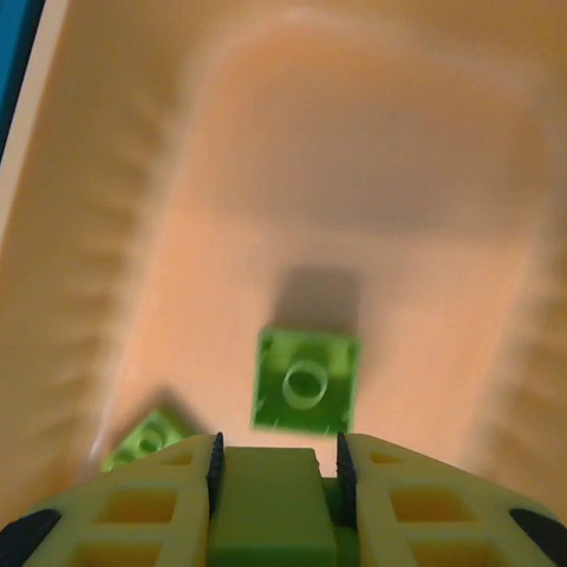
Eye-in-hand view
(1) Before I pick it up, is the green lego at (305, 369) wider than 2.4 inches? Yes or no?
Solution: no
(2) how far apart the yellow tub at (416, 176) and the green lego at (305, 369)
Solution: 3.0 inches
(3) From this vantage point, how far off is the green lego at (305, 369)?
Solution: 5.7 inches
